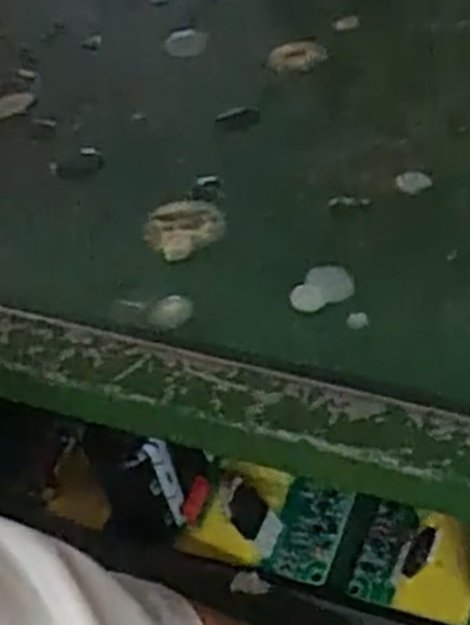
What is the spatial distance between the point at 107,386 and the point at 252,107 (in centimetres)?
15.3

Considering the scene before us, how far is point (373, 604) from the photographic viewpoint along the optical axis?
1.119ft

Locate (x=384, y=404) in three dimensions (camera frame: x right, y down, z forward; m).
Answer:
(0.039, 0.024, 0.245)

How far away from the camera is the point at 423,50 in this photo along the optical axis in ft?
1.297

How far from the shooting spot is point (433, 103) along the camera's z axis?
36.8 centimetres

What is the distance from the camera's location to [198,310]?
29.3cm

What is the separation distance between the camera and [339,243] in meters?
0.313

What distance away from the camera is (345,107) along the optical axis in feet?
1.208

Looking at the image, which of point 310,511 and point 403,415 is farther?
point 310,511

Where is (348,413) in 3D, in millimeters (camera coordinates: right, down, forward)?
(30, 27, 247)

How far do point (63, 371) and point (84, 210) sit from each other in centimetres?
9.0

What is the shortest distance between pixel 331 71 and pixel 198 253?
0.363ft

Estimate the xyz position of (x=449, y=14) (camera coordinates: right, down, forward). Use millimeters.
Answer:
(91, -125, 409)

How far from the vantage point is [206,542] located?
37.0 cm

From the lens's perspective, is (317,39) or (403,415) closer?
(403,415)

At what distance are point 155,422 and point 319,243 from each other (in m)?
0.087

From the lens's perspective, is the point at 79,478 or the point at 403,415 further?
the point at 79,478

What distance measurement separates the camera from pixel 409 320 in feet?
0.933

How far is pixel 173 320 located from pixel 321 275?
1.93 inches

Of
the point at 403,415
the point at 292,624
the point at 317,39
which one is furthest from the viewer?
the point at 317,39

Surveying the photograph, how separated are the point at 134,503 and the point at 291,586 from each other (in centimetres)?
7.4

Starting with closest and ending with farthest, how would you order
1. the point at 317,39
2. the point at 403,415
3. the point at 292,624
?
the point at 403,415 < the point at 292,624 < the point at 317,39

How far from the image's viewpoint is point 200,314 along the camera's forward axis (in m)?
0.292
